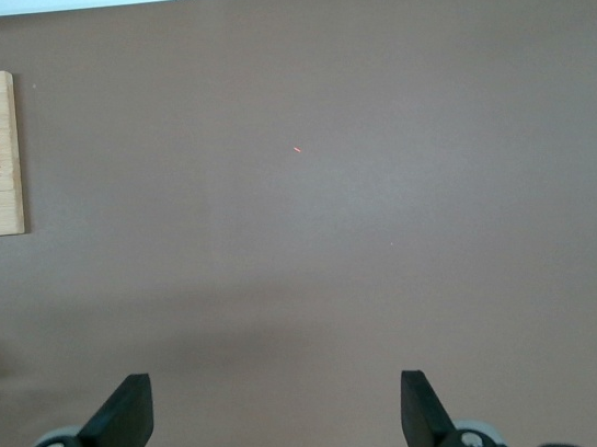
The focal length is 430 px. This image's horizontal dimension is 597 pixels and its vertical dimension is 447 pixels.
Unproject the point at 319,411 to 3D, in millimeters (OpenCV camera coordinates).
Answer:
(31, 275, 615)

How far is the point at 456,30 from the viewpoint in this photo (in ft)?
2.02

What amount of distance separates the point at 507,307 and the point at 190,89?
0.56m

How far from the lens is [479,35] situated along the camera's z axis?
2.017 ft

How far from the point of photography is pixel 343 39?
619mm

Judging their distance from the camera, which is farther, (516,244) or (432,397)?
(516,244)

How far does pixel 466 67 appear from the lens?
61.5 centimetres

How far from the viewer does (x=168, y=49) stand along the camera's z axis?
62.6 cm

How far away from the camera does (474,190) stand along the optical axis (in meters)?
0.61

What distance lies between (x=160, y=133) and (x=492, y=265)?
1.716 ft

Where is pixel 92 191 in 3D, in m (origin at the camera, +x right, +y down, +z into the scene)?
(-0.303, -0.047, 0.626)

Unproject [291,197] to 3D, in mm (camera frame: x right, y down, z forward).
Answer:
(-9, -37, 619)

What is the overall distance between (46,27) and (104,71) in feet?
0.36

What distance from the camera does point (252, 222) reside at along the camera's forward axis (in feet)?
2.04

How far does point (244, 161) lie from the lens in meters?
0.62

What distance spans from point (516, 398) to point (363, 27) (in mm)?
587

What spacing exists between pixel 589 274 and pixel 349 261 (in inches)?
13.87

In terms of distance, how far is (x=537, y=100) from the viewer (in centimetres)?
61.2

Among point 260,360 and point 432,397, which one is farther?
point 260,360

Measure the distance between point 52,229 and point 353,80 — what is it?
49.5cm

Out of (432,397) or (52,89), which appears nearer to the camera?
(432,397)
